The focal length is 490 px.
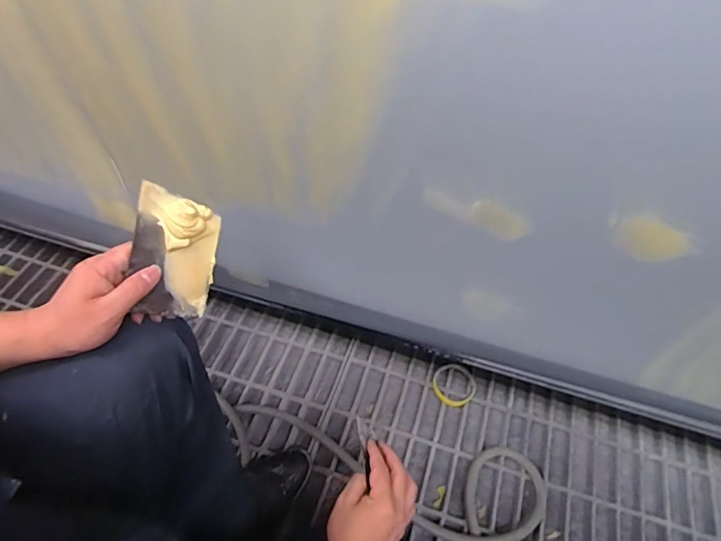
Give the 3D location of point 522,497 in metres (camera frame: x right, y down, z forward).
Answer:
(0.268, 0.376, 0.808)

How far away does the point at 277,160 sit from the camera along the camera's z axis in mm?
457

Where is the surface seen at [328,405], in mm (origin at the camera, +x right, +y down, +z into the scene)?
(-60, 252, 911)

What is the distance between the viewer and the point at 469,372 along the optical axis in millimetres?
951

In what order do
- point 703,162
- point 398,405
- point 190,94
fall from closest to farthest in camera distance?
point 703,162
point 190,94
point 398,405

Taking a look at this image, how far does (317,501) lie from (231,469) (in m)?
0.206

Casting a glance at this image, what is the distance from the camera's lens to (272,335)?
1.007 m

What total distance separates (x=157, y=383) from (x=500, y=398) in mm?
666

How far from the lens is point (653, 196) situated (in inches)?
14.71

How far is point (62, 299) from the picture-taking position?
1.348 ft

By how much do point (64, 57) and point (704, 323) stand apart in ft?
2.134

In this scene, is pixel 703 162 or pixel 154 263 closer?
pixel 703 162

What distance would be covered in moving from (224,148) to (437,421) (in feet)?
2.093

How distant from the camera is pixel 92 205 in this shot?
2.041 ft

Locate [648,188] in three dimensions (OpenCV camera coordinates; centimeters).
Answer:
(22.0, -6.2, 37.3)

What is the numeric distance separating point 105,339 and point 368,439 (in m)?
0.304

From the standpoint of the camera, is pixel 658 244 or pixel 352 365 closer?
pixel 658 244

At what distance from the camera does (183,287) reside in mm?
460

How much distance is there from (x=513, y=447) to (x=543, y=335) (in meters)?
0.418

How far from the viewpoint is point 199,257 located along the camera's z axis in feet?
1.506

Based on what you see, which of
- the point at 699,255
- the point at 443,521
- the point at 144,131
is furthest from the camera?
the point at 443,521

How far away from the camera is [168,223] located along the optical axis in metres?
0.436

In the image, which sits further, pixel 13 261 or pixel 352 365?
pixel 13 261
